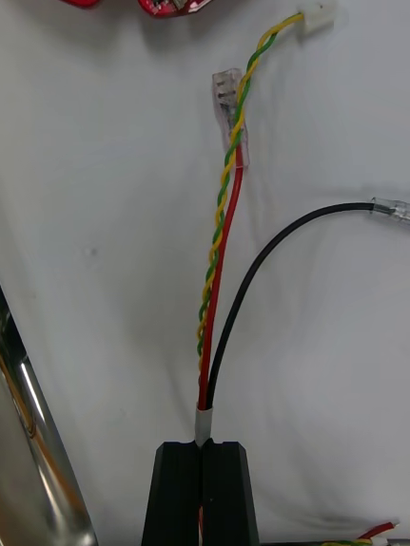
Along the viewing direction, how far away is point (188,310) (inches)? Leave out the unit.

4.6

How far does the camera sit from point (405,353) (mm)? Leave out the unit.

116

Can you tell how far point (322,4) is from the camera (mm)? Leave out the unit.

86

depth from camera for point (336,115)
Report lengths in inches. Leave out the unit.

3.7

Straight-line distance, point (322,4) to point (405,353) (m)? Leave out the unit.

0.099

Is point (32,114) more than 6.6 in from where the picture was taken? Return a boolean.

False

